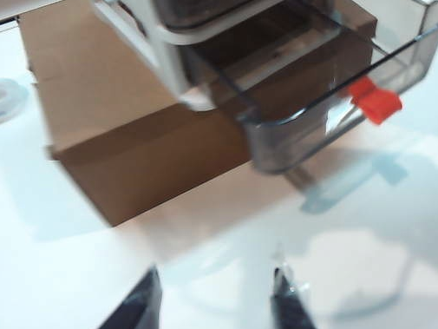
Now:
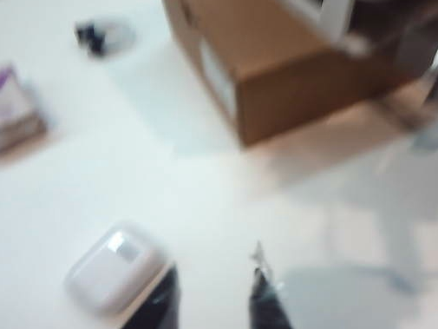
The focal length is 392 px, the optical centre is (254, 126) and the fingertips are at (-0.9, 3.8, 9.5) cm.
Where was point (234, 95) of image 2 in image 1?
[67, 172]
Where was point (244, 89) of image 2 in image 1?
[70, 166]
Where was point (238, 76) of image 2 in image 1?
[56, 154]
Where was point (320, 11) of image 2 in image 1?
[157, 60]
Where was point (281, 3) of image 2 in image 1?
[135, 51]
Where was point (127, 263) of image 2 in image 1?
out of view
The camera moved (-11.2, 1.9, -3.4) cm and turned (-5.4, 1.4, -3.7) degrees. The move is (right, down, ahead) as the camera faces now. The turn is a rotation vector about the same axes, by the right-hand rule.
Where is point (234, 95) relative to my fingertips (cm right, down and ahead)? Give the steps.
Match in image 1: (67, 172)
Lens distortion: small
Corrected for the turn = (67, 172) rotated by (5.4, -1.4, 3.7) degrees = (55, 123)
Shift in x = 55 - 234 = -179 px
Pixels from centre = 55 - 254 = -199 px
Depth = (focal length * move right - pixels from centre * move ahead) / shift = (392 * (-11.2) - (-199) * (-3.4)) / (-179) = (-4390.4 - 676.6) / (-179) = -5067 / (-179) = 28.3 cm
Right of the camera = (x - centre x) * depth / focal length = (234 - 254) * 28.3 / 392 = -1.4 cm
Down from the camera = (y - centre y) * depth / focal length = (95 - 126) * 28.3 / 392 = -2.2 cm
From the fingertips = (right, down, depth) - fingertips = (-1.4, -2.2, 28.3) - (-0.9, 3.8, 9.5) = (-0.5, -6.0, 18.8) cm
Between the fingers? no
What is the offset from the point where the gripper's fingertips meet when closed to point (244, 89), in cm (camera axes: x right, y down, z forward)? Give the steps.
Match in image 1: (70, 166)
Lens distortion: small
Corrected for the turn = (70, 166) rotated by (5.4, -1.4, 3.7) degrees = (58, 117)
Shift in x = 58 - 244 = -186 px
Pixels from centre = 58 - 254 = -196 px
Depth = (focal length * move right - pixels from centre * move ahead) / shift = (392 * (-11.2) - (-196) * (-3.4)) / (-186) = (-4390.4 - 666.4) / (-186) = -5056.8 / (-186) = 27.2 cm
Right of the camera = (x - centre x) * depth / focal length = (244 - 254) * 27.2 / 392 = -0.7 cm
Down from the camera = (y - centre y) * depth / focal length = (89 - 126) * 27.2 / 392 = -2.6 cm
From the fingertips = (right, down, depth) - fingertips = (-0.7, -2.6, 27.2) - (-0.9, 3.8, 9.5) = (0.2, -6.4, 17.7) cm
Between the fingers? no
